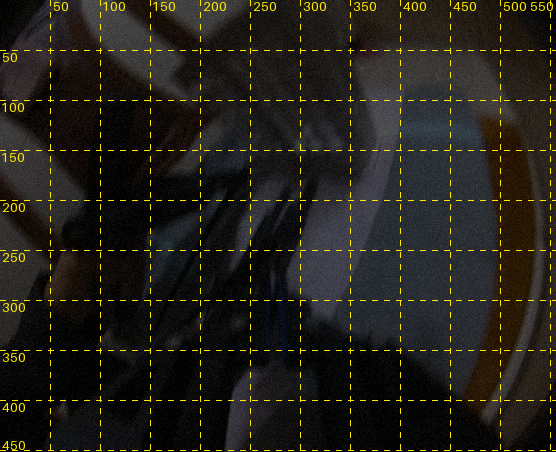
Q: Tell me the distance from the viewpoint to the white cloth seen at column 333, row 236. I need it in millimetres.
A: Around 162 mm.
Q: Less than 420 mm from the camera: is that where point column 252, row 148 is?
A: Yes.
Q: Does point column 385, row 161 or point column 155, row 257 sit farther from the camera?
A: Point column 155, row 257.
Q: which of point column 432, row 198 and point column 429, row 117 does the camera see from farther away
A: Point column 429, row 117.
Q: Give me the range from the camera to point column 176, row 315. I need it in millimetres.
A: Around 207 mm.
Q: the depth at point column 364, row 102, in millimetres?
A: Around 137 mm.
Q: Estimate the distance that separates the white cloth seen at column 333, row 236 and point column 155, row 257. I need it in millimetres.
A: Around 259 mm.
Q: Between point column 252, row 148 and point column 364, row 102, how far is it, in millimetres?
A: Around 118 mm.
